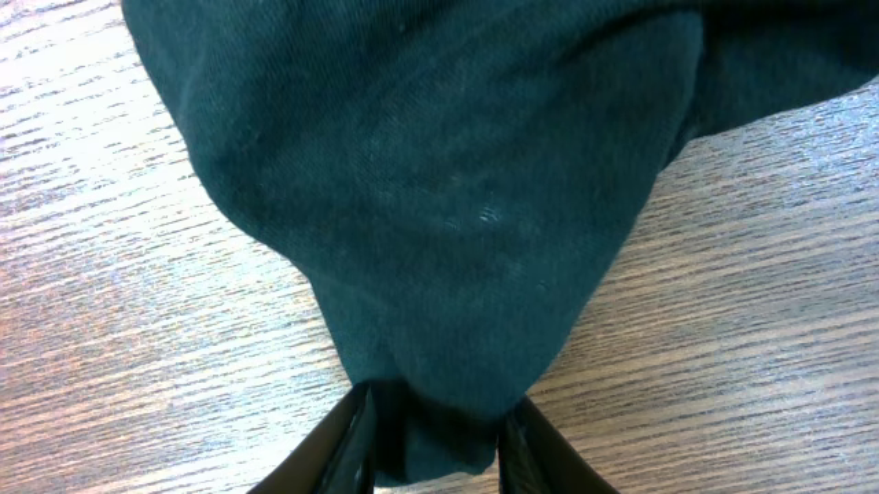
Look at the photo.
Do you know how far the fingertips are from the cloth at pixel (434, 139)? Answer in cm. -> I estimate 6 centimetres.
